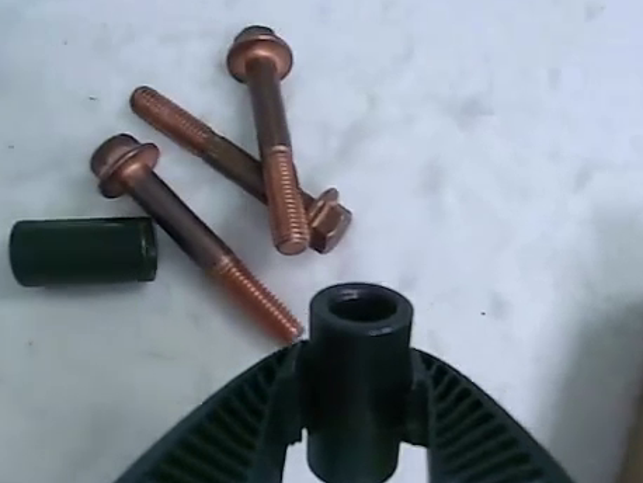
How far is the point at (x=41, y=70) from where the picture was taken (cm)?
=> 20.9 centimeters
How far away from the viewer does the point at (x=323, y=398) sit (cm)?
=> 12.0 centimeters
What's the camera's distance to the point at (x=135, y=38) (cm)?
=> 21.6 centimeters
